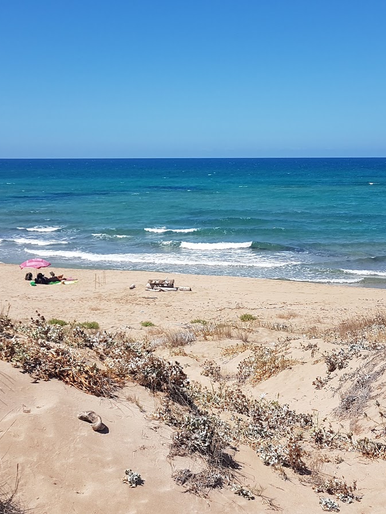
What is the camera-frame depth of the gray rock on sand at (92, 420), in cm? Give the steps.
Opposite edges: (81, 412), (106, 431)
True size parallel to the image plane ≈ 28.9 cm
Size in the image = √((106 − 81)² + (431 − 412)²) = 31 px
Focal length ≈ 520 px
Distance = focal length × true size ÷ size in the image = 520 × 28.9 ÷ 31 = 484.8 cm
